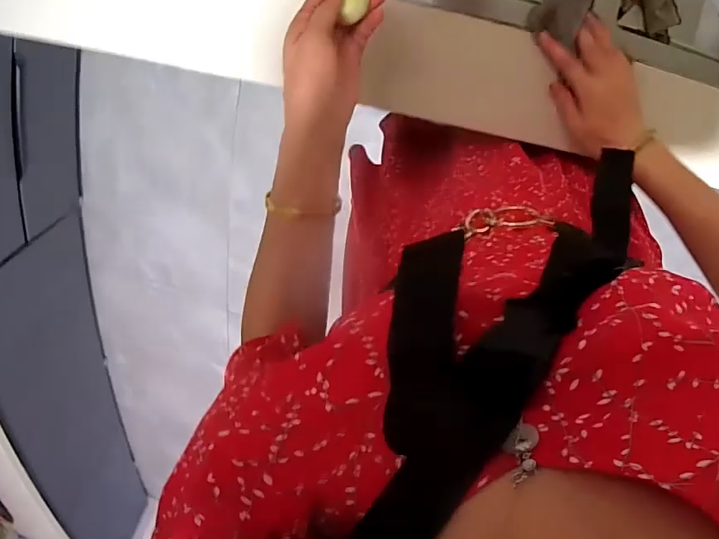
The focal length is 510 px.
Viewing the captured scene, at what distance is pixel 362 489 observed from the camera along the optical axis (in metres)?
0.20

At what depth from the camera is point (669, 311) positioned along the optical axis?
0.20m

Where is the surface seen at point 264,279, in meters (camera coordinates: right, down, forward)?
(-0.074, 0.010, 0.393)

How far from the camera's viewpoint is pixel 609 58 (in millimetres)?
411

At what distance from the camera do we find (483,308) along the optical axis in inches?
10.07

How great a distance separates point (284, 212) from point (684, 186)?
33.7 cm

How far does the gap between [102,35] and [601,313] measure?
0.60m

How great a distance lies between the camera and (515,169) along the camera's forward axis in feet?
1.55

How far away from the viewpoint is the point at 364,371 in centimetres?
23.7

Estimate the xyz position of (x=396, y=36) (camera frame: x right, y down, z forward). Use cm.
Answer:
(3.3, -23.2, 47.2)

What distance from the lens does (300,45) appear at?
335 millimetres

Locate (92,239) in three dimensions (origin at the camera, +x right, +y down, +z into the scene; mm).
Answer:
(-938, -54, 1609)

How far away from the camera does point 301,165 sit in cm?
36.8

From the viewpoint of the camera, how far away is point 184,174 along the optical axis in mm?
1451
